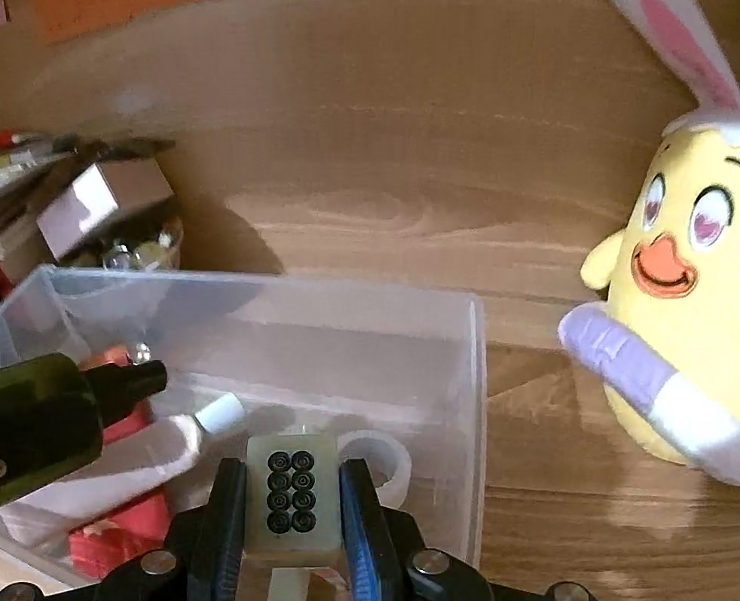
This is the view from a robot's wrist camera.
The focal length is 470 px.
How far away from the viewer does the point at (x=42, y=308) sit?
[1] 5 inches
[2] 9 inches
[3] 3 inches
[4] 17 inches
-> 2
Tell me how far it is between the point at (x=524, y=312) and the point at (x=42, y=308).
[1] 27 inches
[2] 122 inches
[3] 13 inches
[4] 58 inches
-> 3
What's the depth of the point at (x=476, y=550) in this frame?
[1] 4 inches
[2] 2 inches
[3] 1 inch
[4] 3 inches
-> 1
For this image, determine the depth of the point at (x=565, y=79).
[1] 15 inches
[2] 9 inches
-> 2
